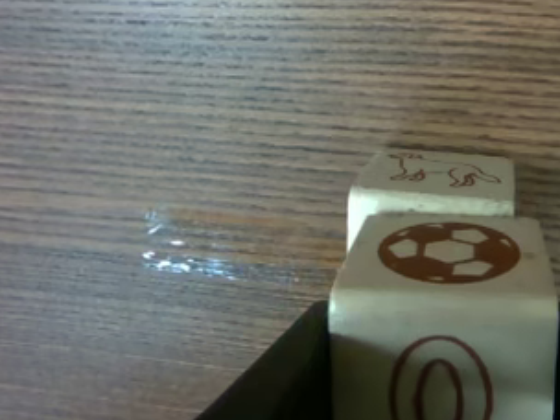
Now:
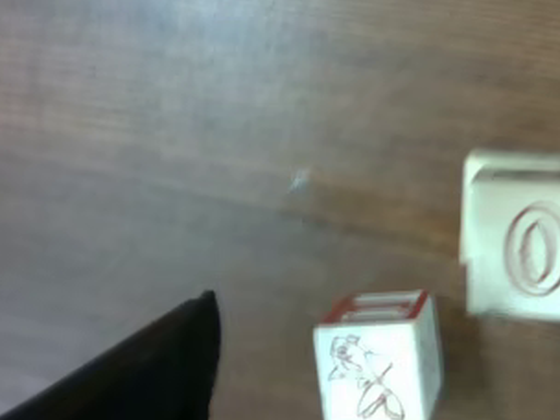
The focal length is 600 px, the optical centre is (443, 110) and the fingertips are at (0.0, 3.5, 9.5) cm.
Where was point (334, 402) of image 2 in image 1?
out of view
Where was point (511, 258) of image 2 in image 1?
[400, 412]
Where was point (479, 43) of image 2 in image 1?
[365, 3]
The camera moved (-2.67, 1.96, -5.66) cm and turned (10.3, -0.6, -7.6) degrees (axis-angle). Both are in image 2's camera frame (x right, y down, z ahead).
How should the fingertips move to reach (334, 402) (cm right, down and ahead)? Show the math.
Same point in image 1: out of view, so can't triangulate
Estimated depth: about 16.8 cm
Right of the camera = (x - centre x) * depth / focal length = (334 - 443) * 16.8 / 600 = -3.1 cm
Down from the camera = (y - centre y) * depth / focal length = (402 - 110) * 16.8 / 600 = 8.2 cm
Offset = (right, down, depth) - fingertips = (-3.1, 8.2, 16.8) - (0.0, 3.5, 9.5) = (-3.1, 4.7, 7.3) cm
Between the fingers? no
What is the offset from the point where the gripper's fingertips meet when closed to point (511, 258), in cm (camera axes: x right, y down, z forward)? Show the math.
Same point in image 1: (400, 412)
Lens distortion: small
With the camera's turn undone = (400, 412) rotated by (-10.3, 0.6, 7.6) degrees = (350, 552)
Disparity in y = 552 - 258 = 294 px
Pixels from centre = 552 - 110 = 442 px
Depth = (focal length * move down - pixels from centre * move ahead) / disparity = (600 * 1.96 - 442 * (-5.66)) / 294 = (1176 - (-2501.72)) / 294 = 3677.72 / 294 = 12.5 cm
Right of the camera = (x - centre x) * depth / focal length = (511 - 443) * 12.5 / 600 = 1.4 cm
Down from the camera = (y - centre y) * depth / focal length = (258 - 110) * 12.5 / 600 = 3.1 cm
Offset = (right, down, depth) - fingertips = (1.4, 3.1, 12.5) - (0.0, 3.5, 9.5) = (1.4, -0.4, 3.0) cm
Between the fingers? no
